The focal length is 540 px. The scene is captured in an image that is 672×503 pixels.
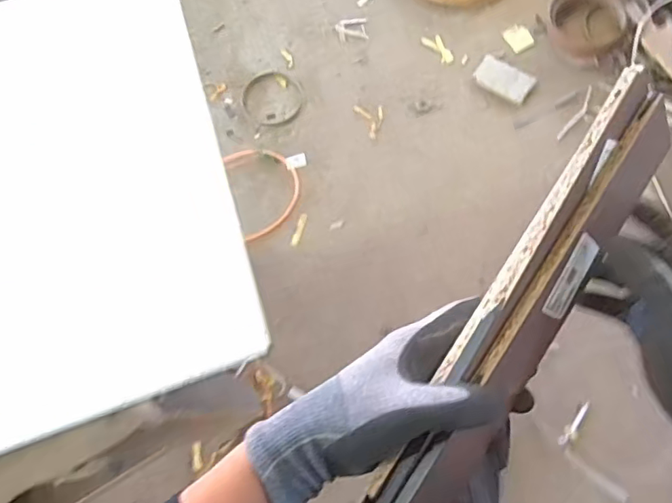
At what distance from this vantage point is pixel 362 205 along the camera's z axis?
160.1 cm

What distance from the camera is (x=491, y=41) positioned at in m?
1.661

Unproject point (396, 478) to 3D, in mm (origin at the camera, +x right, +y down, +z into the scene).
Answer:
(38, 140, 344)

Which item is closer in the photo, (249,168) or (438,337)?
(438,337)

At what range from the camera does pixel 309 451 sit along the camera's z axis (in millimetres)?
342

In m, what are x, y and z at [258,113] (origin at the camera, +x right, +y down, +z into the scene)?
(-0.237, -0.433, 1.688)

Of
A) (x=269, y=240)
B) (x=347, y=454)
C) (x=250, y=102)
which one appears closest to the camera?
(x=347, y=454)

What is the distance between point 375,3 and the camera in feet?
5.756

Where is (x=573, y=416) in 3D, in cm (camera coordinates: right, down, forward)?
(59.6, 41.3, 133.9)

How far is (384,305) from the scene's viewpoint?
1.565 metres

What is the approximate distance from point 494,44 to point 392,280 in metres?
0.834

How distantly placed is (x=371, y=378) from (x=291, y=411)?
5.7cm

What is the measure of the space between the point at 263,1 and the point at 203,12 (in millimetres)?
197

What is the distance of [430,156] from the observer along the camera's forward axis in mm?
1596

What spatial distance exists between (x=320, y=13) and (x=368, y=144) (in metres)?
0.516

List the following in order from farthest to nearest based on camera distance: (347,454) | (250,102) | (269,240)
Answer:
(250,102) > (269,240) > (347,454)

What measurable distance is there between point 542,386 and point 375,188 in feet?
2.351

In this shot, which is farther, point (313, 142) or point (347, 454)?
point (313, 142)

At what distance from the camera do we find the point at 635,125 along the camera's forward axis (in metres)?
0.337

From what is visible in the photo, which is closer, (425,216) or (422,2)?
(425,216)

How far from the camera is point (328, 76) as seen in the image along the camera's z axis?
1.717 m

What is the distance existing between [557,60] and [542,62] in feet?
0.151

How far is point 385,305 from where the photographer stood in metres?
1.566
